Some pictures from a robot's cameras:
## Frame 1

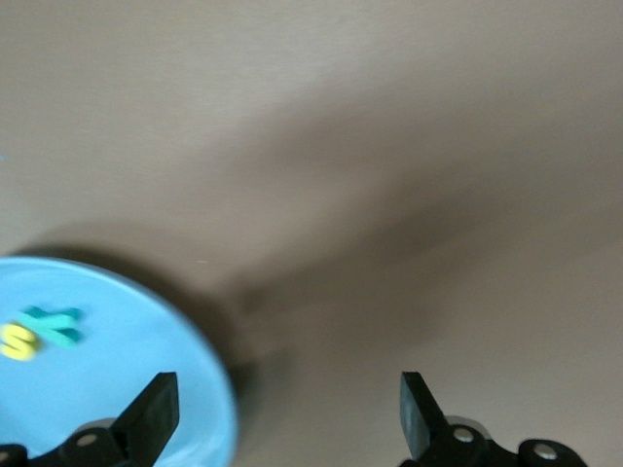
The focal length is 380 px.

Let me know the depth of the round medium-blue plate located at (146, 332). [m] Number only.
0.219
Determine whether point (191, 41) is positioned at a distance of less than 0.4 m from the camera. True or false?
True.
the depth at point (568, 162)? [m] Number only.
0.189
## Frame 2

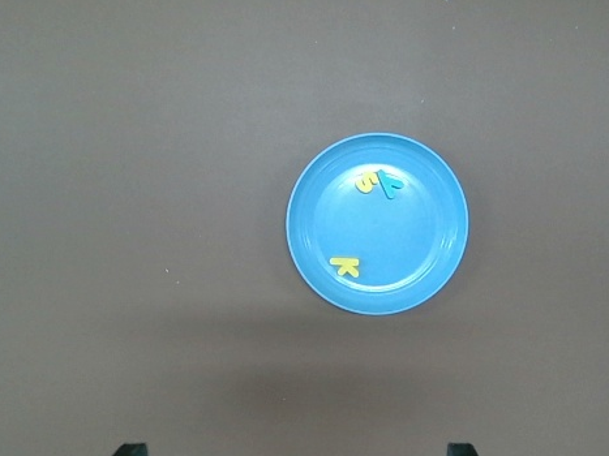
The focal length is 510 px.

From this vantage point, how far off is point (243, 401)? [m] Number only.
0.585
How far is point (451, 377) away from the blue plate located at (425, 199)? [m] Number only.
0.211
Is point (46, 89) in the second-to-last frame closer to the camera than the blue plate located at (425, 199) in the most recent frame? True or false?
True.
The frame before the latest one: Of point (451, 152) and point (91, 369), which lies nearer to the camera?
point (451, 152)
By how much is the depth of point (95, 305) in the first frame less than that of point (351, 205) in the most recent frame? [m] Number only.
0.351
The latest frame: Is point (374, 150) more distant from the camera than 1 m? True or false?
False.
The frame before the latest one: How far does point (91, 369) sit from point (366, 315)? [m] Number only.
0.173
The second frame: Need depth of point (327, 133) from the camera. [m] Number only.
0.566
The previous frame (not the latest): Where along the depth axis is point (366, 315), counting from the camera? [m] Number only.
0.220
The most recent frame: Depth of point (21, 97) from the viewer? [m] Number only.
0.576
